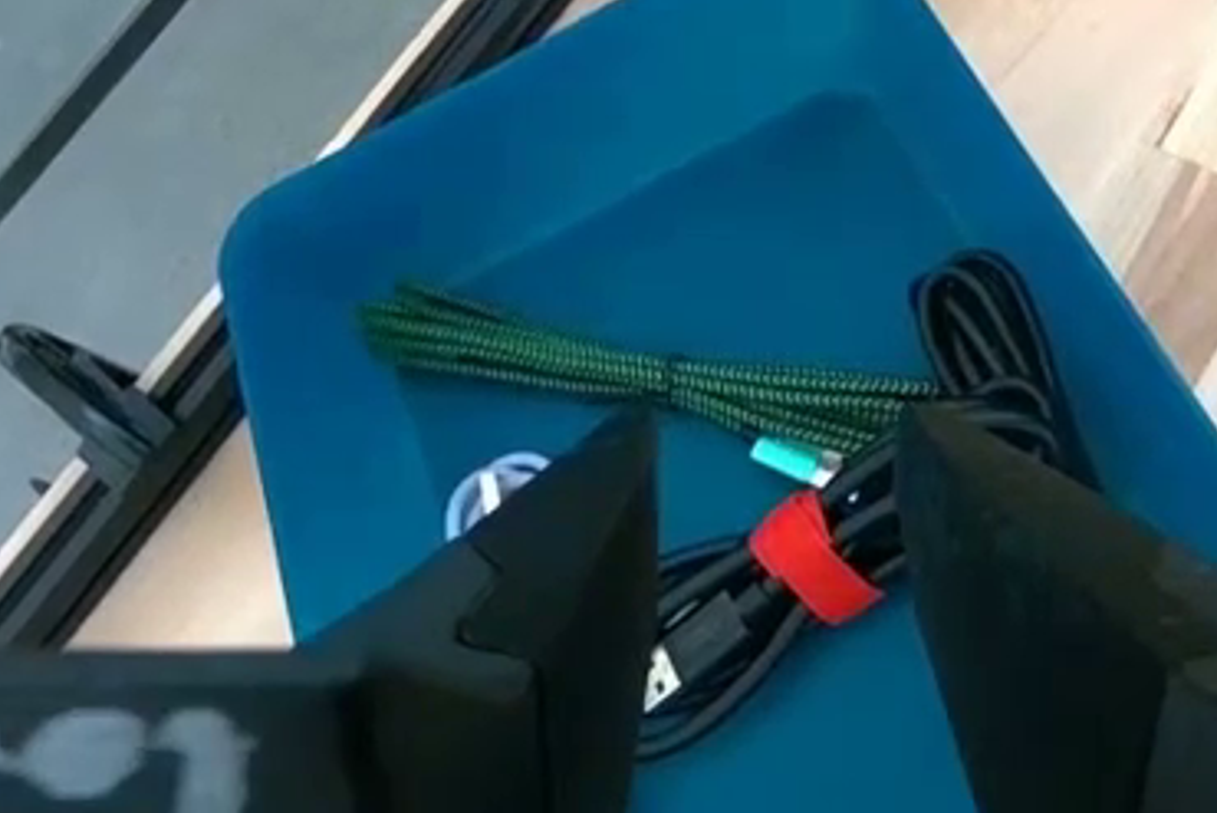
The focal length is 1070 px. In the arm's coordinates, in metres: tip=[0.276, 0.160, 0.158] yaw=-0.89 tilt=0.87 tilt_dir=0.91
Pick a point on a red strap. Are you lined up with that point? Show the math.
Red strap: at (791, 541)
Where the gripper would land if lowered straight down: (917, 670)
Gap right in the picture ≈ -0.022 m
Gap up in the picture ≈ 0.023 m
Picture right, in the arm's axes = (cos(yaw), sin(yaw)) = (cos(-0.89), sin(-0.89)) = (0.629, -0.777)
Picture up, in the arm's axes = (-sin(yaw), cos(yaw)) = (0.777, 0.629)
Move = gap right × picture right + gap up × picture up = -0.022 × (0.629, -0.777) + 0.023 × (0.777, 0.629) = (0.004, 0.032) m
Goal = tip + move = (0.276, 0.160) + (0.004, 0.032) = (0.280, 0.192) m
Length of the move = √(0.004² + 0.032²) = 0.032 m
Lined up (within 0.02 m)? 0.032 ≥ 0.02, so no
